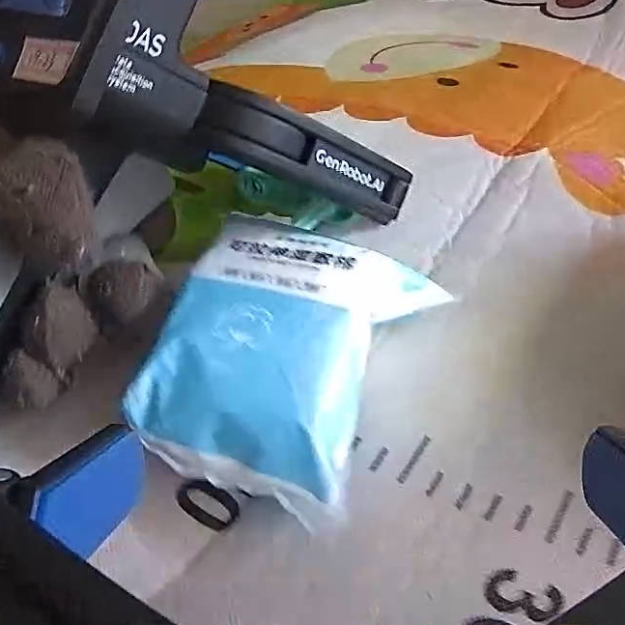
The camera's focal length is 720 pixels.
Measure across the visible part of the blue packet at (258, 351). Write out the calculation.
Physical span ≈ 6.8 cm
Endpoints: (174, 304), (358, 407)
Span in the image = √((358 − 174)² + (407 − 304)²) = 211 px
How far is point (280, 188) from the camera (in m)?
0.261
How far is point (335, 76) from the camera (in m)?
0.477
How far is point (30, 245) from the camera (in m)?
0.192
